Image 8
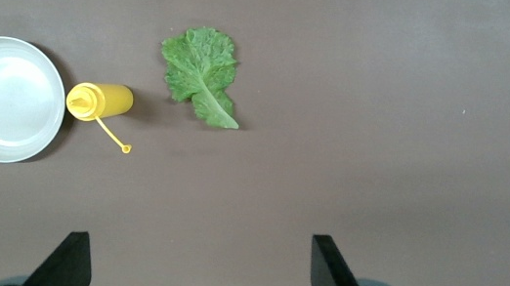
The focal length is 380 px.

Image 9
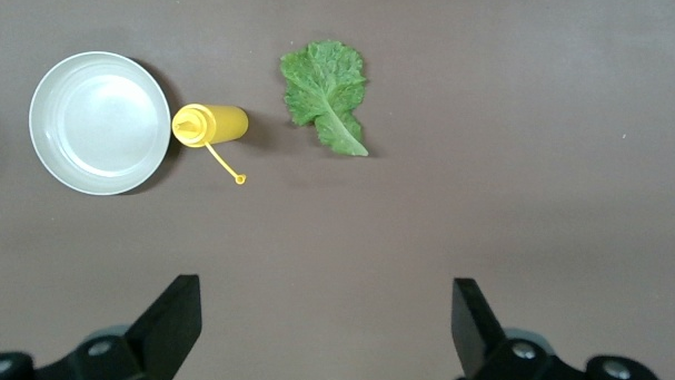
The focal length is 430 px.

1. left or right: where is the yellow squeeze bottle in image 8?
left
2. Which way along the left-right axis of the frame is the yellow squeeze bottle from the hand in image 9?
left
